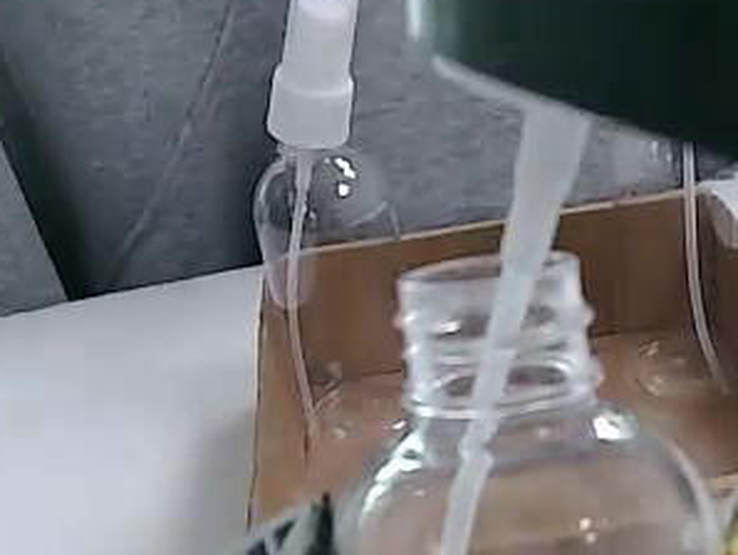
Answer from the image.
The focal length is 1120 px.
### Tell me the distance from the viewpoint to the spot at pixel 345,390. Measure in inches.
It's about 15.9 inches away.

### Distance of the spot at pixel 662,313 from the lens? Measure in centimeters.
Approximately 38.5 centimeters.

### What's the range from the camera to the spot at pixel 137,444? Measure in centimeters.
Close to 42.2 centimeters.

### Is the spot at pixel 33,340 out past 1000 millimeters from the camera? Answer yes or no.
No

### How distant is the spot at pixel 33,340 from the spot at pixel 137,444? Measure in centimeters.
11.2 centimeters or so.

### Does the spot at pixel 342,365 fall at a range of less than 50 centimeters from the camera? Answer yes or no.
Yes

